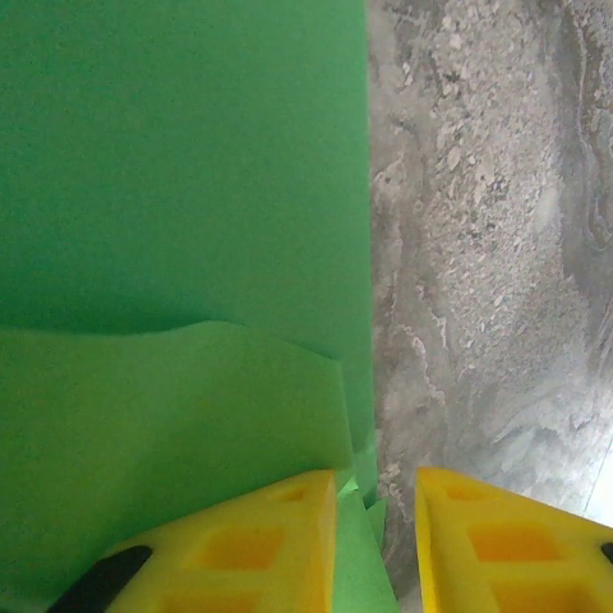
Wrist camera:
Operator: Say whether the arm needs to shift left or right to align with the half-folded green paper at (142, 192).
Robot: My answer: left.
